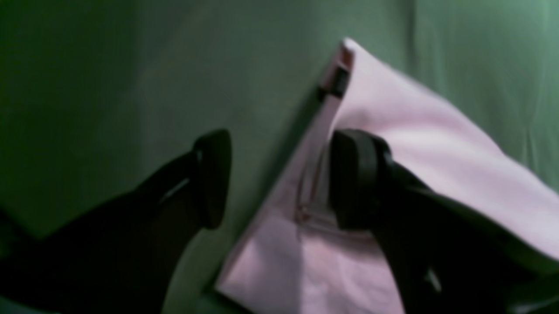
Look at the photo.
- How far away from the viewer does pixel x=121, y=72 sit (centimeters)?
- 13.3 centimeters
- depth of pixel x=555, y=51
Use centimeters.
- 20.4 centimeters
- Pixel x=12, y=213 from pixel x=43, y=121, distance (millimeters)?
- 49 millimeters
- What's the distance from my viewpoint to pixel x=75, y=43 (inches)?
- 5.1 inches
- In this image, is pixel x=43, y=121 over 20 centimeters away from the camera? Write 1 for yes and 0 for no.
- 0
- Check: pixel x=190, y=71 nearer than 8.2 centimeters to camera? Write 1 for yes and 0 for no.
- 0
